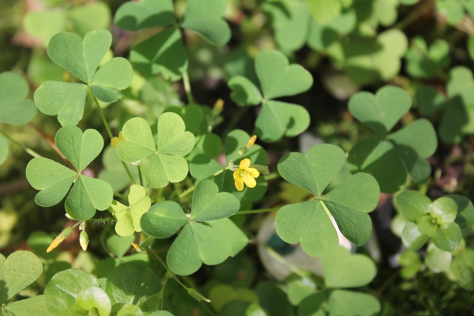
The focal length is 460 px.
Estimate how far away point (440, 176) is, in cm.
12.7
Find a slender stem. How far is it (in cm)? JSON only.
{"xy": [208, 177], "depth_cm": 8.4}
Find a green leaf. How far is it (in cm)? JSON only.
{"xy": [353, 206], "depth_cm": 8.7}
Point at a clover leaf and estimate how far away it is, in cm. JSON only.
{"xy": [333, 202], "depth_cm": 8.8}
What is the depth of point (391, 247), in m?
0.12
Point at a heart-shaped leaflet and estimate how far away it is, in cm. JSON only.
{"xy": [380, 107], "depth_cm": 10.6}
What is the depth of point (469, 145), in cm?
13.5
